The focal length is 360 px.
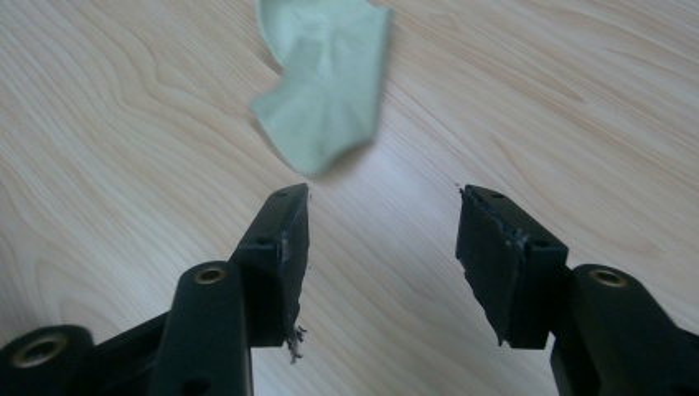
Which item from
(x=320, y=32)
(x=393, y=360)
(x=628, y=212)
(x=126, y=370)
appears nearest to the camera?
(x=126, y=370)

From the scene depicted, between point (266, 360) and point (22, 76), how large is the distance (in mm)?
252

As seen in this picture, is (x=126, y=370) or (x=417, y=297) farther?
(x=417, y=297)

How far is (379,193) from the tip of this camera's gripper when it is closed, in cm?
8.7

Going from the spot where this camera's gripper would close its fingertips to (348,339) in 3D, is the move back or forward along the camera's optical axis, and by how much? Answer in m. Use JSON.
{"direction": "forward", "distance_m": 0.059}

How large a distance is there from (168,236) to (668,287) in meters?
0.256

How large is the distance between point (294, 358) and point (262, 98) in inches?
5.83

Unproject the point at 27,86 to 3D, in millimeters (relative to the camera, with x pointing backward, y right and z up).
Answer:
(-238, -215, 74)

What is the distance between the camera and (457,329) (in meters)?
0.171

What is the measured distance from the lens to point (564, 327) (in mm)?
70

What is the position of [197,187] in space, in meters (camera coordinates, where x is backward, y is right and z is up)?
(-0.205, -0.087, 0.006)

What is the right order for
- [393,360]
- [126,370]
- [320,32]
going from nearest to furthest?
[126,370] → [393,360] → [320,32]

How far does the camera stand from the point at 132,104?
229 mm

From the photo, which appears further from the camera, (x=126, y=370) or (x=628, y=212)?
(x=628, y=212)

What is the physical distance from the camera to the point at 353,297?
0.178 m

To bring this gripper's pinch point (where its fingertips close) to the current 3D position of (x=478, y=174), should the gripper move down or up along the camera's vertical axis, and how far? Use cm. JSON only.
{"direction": "up", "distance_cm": 2.0}

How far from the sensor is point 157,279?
0.185 meters

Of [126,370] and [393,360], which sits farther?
[393,360]

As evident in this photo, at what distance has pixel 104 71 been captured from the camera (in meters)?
0.240

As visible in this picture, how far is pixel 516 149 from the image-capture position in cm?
20.6

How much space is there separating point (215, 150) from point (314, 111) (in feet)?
0.209

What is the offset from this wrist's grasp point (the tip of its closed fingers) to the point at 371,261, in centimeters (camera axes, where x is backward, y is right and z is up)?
(-7.2, 0.3, -2.6)

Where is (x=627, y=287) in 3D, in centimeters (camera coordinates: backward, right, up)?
(-6.5, 5.1, -1.7)

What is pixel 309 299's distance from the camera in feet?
0.586

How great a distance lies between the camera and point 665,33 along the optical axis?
0.773 ft

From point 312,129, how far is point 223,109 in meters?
0.061
